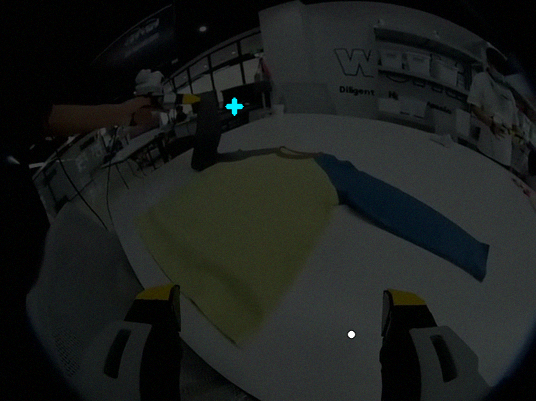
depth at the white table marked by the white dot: 124 millimeters
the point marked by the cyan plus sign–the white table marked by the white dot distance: 2883 millimeters
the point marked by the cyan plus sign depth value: 2338 millimeters
